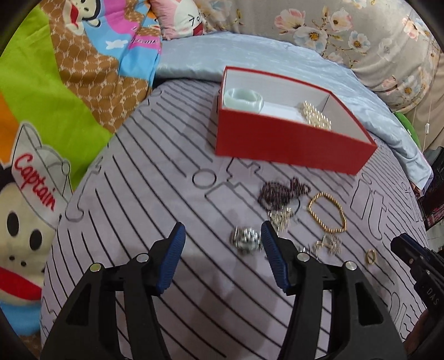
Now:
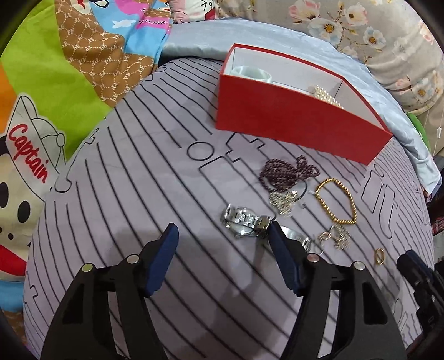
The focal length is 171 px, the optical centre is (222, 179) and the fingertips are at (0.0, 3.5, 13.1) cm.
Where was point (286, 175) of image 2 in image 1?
[282, 195]
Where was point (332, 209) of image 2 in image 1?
[324, 220]
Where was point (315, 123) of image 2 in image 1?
[305, 145]
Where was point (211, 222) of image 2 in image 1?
[221, 243]
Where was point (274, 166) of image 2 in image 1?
[270, 188]
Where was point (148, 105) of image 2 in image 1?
[149, 132]
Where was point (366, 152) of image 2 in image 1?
[354, 164]
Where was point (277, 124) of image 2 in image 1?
[270, 148]
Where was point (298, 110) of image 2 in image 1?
[289, 136]
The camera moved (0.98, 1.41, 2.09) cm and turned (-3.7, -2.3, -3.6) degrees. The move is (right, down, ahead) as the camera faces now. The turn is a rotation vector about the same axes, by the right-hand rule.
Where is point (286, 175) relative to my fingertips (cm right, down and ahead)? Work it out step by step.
In image 1: (282, 195)
Lens distortion: too large to triangulate
Depth by eye ≈ 14.9 cm
Right of the camera ≈ 5.9 cm
Down from the camera ≈ -0.4 cm
From the fingertips = (right, down, depth) − fingertips = (5.9, -0.4, 14.9) − (0.0, 3.5, 13.1) = (5.9, -3.9, 1.8) cm
Is that point where the fingertips would close? no
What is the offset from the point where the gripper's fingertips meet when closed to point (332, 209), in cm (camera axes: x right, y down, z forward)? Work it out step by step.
In image 1: (324, 220)
Lens distortion: too large to triangulate
Depth by eye ≈ 14.3 cm
Right of the camera ≈ 11.0 cm
Down from the camera ≈ 2.9 cm
From the fingertips = (right, down, depth) − fingertips = (11.0, 2.9, 14.3) − (0.0, 3.5, 13.1) = (11.0, -0.6, 1.2) cm
Is that point where the fingertips would close? no
